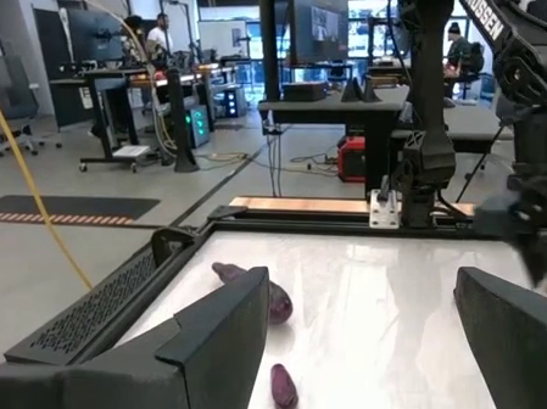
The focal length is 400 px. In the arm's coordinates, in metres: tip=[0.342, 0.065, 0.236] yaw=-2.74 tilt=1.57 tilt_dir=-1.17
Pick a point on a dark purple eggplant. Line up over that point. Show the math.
Dark purple eggplant: at (282, 384)
Going straight down, the gripper lands: below the image
Error right in the image ~ -0.063 m
Error up in the image ~ 0.199 m
Image right, in the arm's axes = (cos(yaw), sin(yaw)) = (cos(-2.74), sin(-2.74)) = (-0.920, -0.391)
Image up, in the arm's axes = (-sin(yaw), cos(yaw)) = (0.391, -0.920)
Move = error right * image right + error up * image up = -0.063 * (-0.920, -0.391) + 0.199 * (0.391, -0.920) = (0.136, -0.158) m
Goal = tip + move = (0.342, 0.065) + (0.136, -0.158) = (0.478, -0.093) m
Distance to move = sqrt(0.136**2 + (-0.158)**2) = 0.208 m
Lined up already (within 0.02 m)? 0.208 >= 0.02, so no
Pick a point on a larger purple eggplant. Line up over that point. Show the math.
Larger purple eggplant: at (279, 297)
Going straight down, the gripper lands: below the image
Error right in the image ~ -0.077 m
Error up in the image ~ 0.305 m
Image right, in the arm's axes = (cos(yaw), sin(yaw)) = (cos(-2.74), sin(-2.74)) = (-0.920, -0.391)
Image up, in the arm's axes = (-sin(yaw), cos(yaw)) = (0.391, -0.920)
Move = error right * image right + error up * image up = -0.077 * (-0.920, -0.391) + 0.305 * (0.391, -0.920) = (0.190, -0.250) m
Goal = tip + move = (0.342, 0.065) + (0.190, -0.250) = (0.532, -0.185) m
Distance to move = sqrt(0.190**2 + (-0.250)**2) = 0.314 m
Lined up already (within 0.02 m)? 0.314 >= 0.02, so no
